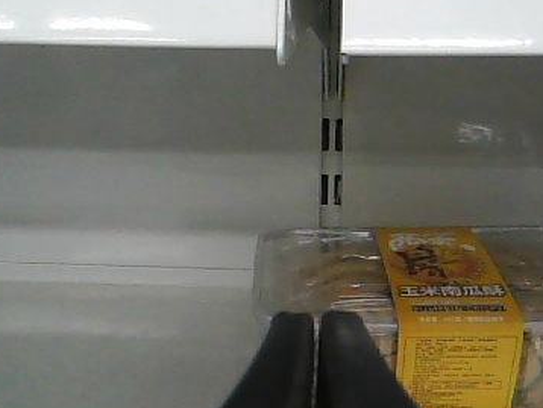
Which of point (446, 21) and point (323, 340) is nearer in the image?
point (323, 340)

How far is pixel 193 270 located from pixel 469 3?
0.498 meters

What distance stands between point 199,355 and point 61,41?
37.0 centimetres

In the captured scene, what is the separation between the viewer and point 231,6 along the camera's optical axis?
0.810ft

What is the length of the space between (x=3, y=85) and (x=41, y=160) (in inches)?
2.73

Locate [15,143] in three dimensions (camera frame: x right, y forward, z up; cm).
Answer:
(-21.9, 66.3, 5.3)

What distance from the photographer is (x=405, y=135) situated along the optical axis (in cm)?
61.6

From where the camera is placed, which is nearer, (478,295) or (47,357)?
(478,295)

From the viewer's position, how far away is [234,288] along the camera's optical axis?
0.683m

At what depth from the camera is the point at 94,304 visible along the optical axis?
0.664 m

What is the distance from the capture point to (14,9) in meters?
0.255

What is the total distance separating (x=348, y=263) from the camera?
51.5cm

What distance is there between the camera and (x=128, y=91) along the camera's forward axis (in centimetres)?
63.3

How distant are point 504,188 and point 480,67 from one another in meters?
0.106

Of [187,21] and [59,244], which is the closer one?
[187,21]

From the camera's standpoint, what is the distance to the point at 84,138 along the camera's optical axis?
0.654 metres

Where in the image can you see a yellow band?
(446, 326)

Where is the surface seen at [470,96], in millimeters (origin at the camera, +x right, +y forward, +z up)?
(161, 597, 87)
